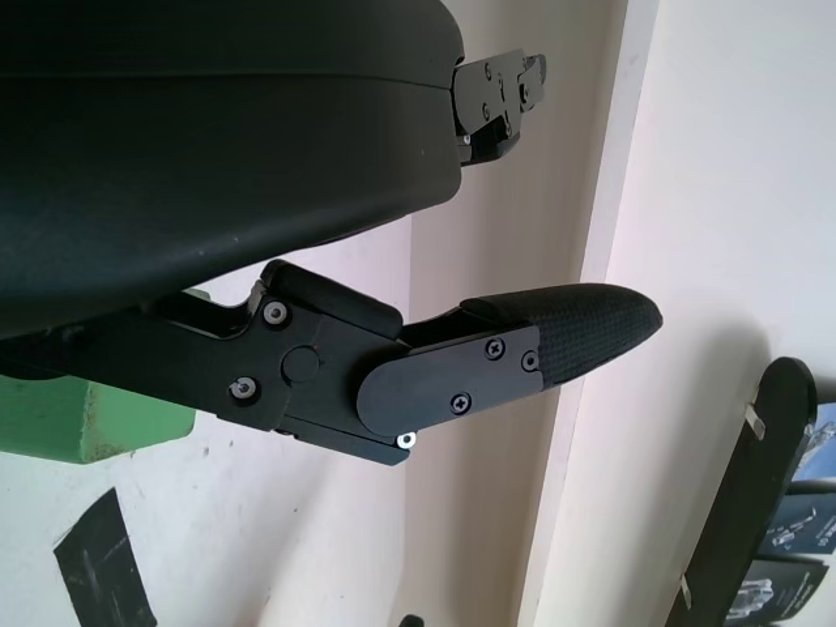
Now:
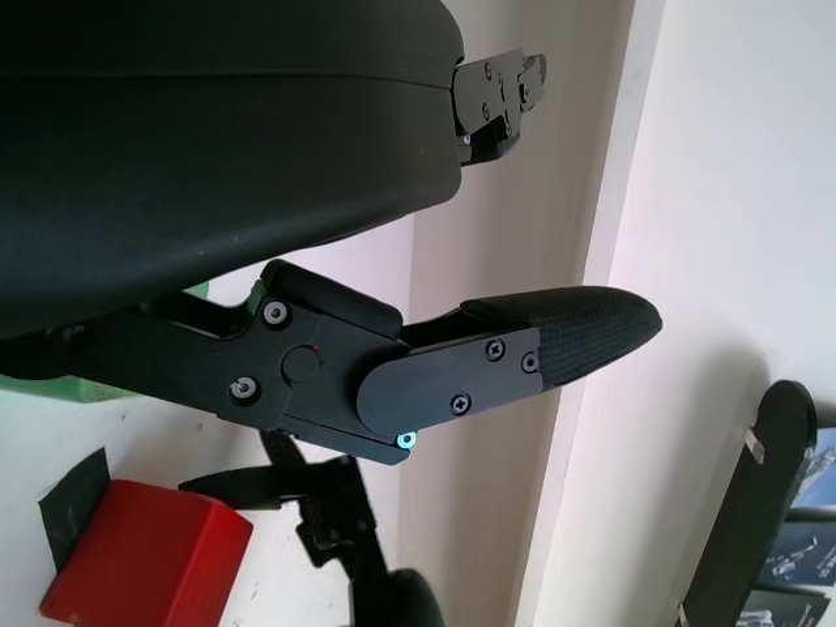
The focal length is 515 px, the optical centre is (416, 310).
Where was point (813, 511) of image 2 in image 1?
[812, 483]
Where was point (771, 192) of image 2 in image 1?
[770, 170]
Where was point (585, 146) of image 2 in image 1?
[581, 129]
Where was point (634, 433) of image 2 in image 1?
[635, 413]
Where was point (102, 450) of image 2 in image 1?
[112, 490]
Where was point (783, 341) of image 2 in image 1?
[782, 319]
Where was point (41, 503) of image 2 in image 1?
[56, 551]
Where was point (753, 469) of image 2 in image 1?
[753, 446]
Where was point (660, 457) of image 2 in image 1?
[662, 436]
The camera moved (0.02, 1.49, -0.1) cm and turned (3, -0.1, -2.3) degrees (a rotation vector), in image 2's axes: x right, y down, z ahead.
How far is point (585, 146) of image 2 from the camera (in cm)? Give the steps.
In image 1: (581, 129)
Lens distortion: small
Without the rotation = (581, 129) rotated by (-3, 0.1, 2.3) degrees = (586, 165)
Parallax in y = 165 − 146 = 19 px
Pixels from centre = 165 − 310 = -145 px
Depth = (focal length × move down − pixels from centre × move ahead) ÷ parallax = (515 × 1.49 − (-145) × (-0.1)) ÷ 19 = (767.35 − 14.5) ÷ 19 = 752.85 ÷ 19 = 39.6 cm
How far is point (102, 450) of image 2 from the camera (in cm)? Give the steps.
In image 1: (112, 490)
Lens distortion: small
Without the rotation = (112, 490) rotated by (-3, 0.1, 2.3) degrees = (100, 508)
Parallax in y = 508 − 450 = 58 px
Pixels from centre = 508 − 310 = 198 px
Depth = (focal length × move down − pixels from centre × move ahead) ÷ parallax = (515 × 1.49 − 198 × (-0.1)) ÷ 58 = (767.35 − (-19.8)) ÷ 58 = 787.15 ÷ 58 = 13.6 cm
